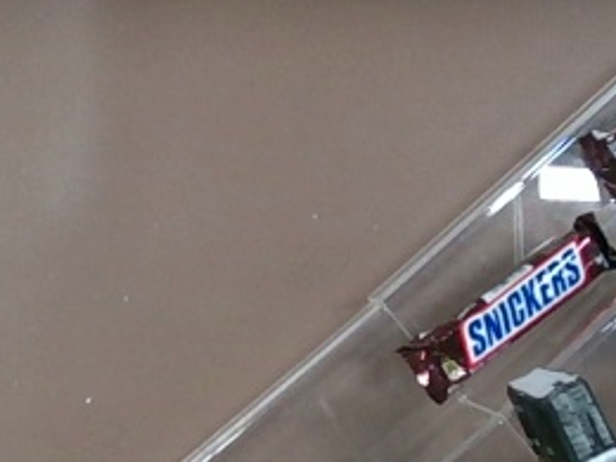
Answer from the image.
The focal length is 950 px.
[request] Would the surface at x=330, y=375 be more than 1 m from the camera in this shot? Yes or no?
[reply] No
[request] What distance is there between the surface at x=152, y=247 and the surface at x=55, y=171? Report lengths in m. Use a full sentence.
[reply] Measured in 3D, the distance from the surface at x=152, y=247 to the surface at x=55, y=171 is 0.08 m.
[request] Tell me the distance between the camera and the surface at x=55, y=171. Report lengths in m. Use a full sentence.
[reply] From the viewpoint of this photo, the surface at x=55, y=171 is 0.59 m away.
